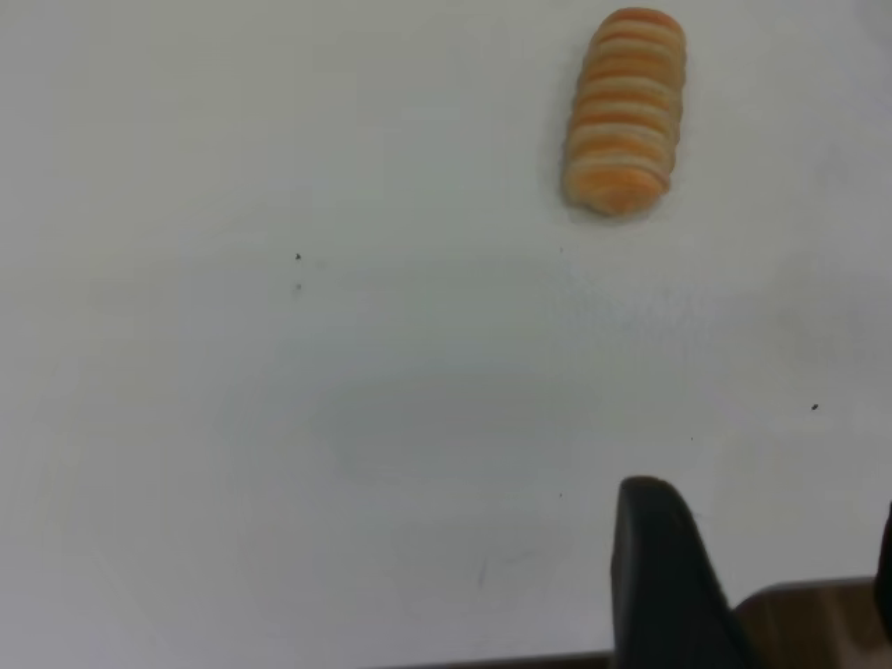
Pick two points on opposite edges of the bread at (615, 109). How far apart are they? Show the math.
Actual size ≈ 6.3 cm
Edge pixels: (574, 102), (678, 120)
Apparent size = √((678 − 574)² + (120 − 102)²) = 106 px
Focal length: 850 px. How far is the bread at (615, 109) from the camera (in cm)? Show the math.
Distance = focal length × actual size / apparent size = 850 × 6.3 / 106 = 50.5 cm
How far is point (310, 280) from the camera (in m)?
0.50
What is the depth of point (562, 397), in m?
0.46
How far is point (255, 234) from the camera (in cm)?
51.4
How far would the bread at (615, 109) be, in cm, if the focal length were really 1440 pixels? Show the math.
Distance = focal length × actual size / apparent size = 1440 × 6.3 / 106 = 85.6 cm
